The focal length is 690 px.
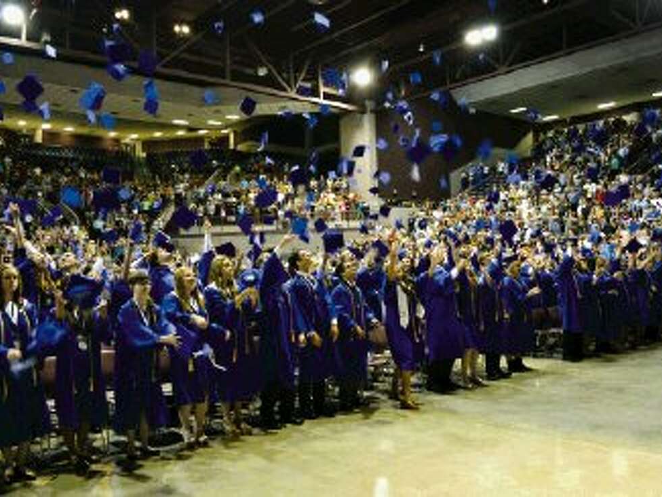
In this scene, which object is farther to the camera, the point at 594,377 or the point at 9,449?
the point at 594,377

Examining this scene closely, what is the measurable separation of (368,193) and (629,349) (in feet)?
51.3

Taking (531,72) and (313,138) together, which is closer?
(531,72)

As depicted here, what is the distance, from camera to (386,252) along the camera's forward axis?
8177 mm

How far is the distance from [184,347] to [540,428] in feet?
10.8

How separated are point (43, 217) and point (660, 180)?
18.1m

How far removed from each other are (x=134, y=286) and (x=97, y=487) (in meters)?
1.59

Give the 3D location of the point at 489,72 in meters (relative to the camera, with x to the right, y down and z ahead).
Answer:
(5.75, -6.39, 25.04)

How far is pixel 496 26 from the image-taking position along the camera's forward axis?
20247 millimetres

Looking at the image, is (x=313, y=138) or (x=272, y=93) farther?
(x=313, y=138)

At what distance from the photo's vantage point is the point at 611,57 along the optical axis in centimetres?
2130

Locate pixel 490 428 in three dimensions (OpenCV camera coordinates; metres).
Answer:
(1.45, 1.65, 6.30)

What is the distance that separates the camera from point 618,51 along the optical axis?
21113mm

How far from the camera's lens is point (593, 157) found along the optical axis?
24.9m

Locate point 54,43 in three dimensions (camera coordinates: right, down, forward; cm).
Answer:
(-761, -565, 1877)

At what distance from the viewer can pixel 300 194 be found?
25265 millimetres

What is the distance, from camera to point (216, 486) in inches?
194

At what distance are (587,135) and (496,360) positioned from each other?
20419mm

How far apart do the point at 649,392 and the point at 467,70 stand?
1958cm

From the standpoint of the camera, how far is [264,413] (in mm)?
6813

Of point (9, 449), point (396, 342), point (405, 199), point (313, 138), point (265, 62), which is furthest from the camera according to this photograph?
point (313, 138)

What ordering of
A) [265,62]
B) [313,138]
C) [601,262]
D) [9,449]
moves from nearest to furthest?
[9,449]
[601,262]
[265,62]
[313,138]

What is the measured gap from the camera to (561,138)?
28141 millimetres
